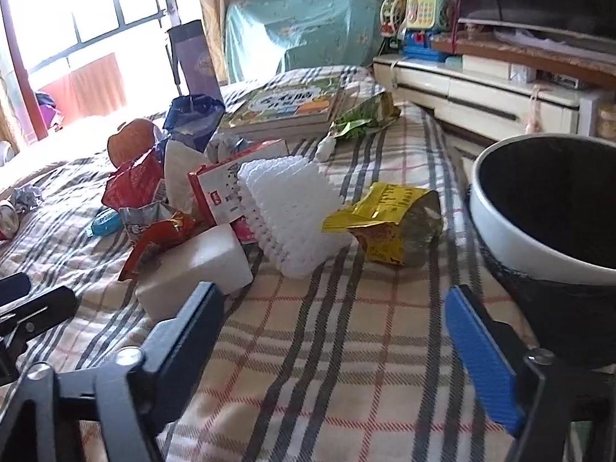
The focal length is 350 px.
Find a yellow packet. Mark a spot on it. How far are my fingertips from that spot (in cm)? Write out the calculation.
Where the fingertips would meet: pixel (334, 289), depth ≈ 12.9 cm
Yellow packet: pixel (390, 222), depth ≈ 19.9 cm
Forward = object depth - fingertip depth = 19.9 - 12.9 = 7.0 cm
Right of the fingertips ≈ 3.3 cm
Down from the fingertips ≈ -2.0 cm
Distance = √(forward² + right² + down²) = √(7.0² + 3.3² + (-2.0)²) = 8.0 cm
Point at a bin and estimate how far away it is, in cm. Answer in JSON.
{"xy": [521, 247], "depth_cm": 17.4}
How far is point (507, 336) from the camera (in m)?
0.079
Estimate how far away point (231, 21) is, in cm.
212.6
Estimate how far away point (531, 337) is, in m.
0.158
